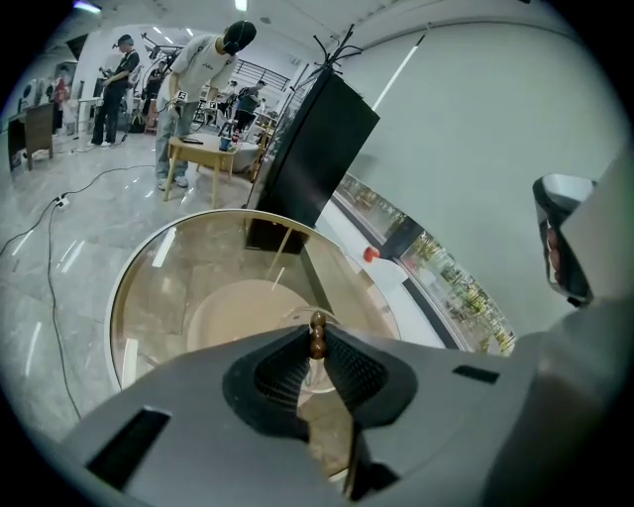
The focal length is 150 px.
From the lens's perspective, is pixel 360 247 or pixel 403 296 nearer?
pixel 403 296

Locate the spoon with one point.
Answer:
(317, 335)

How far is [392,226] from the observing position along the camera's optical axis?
987mm

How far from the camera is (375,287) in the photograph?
470mm

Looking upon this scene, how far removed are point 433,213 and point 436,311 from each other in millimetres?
479

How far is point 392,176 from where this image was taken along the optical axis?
0.777 metres

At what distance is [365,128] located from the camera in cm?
63.9

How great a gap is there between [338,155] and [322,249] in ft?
1.750

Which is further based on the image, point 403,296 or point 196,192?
point 196,192

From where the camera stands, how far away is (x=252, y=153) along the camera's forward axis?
1.767 meters

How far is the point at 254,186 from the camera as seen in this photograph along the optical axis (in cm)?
94.5

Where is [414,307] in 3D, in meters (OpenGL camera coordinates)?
(0.477, -0.265, -0.636)

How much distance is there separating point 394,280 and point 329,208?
76.7 centimetres

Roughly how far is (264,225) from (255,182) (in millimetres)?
665

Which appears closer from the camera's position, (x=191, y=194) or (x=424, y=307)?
(x=424, y=307)

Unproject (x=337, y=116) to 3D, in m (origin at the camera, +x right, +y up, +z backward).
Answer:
(0.096, 0.653, -0.561)

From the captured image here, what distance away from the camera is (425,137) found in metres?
0.600

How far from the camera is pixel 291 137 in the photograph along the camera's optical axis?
579 millimetres
